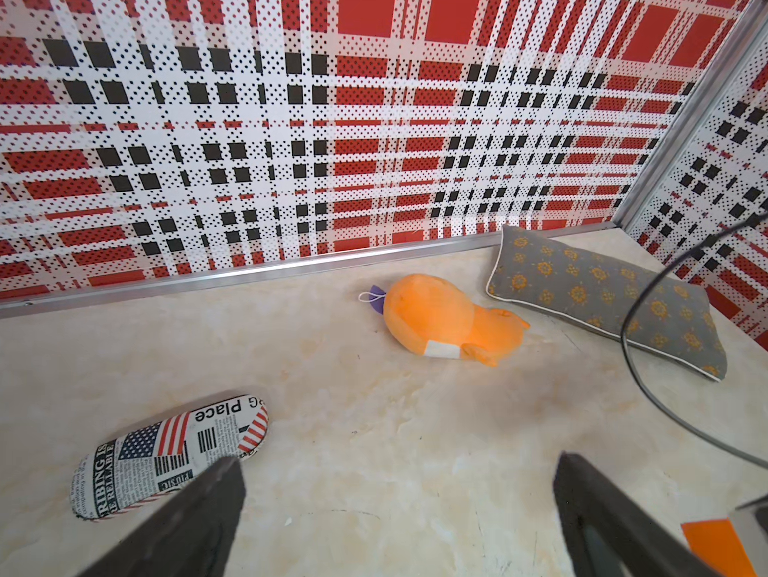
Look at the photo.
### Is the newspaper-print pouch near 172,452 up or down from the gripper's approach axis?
In the end effector's frame, the vertical direction toward the newspaper-print pouch near 172,452 is down.

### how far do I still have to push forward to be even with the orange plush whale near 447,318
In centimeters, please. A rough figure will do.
Something like 29 cm.

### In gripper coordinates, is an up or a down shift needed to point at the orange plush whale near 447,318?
In the gripper's own frame, pointing straight at the orange plush whale near 447,318 requires the gripper to move down.

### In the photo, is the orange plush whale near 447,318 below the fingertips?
No.

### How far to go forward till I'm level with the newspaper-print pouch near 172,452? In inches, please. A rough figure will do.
About 6 in, forward only.

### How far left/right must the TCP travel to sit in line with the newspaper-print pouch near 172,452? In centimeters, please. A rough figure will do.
It comes to 21 cm to the left.

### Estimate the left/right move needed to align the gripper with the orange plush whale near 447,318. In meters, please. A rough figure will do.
Roughly 0.06 m to the right for the orange plush whale near 447,318.

